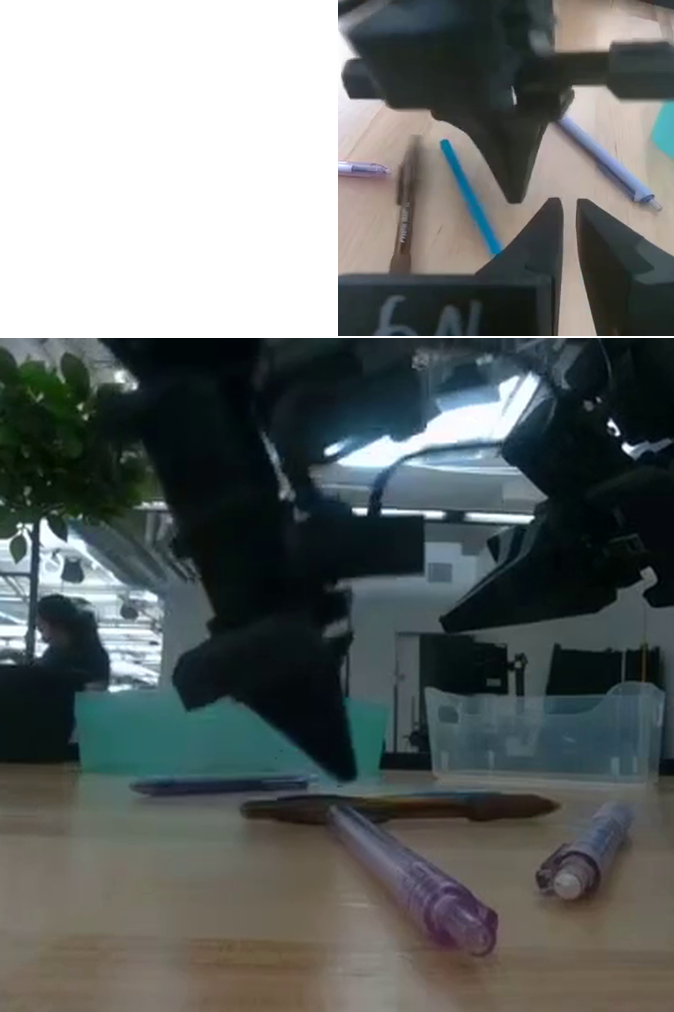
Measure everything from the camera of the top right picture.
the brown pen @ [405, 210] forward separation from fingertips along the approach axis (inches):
3.3
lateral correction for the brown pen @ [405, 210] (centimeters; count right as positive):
-9.7
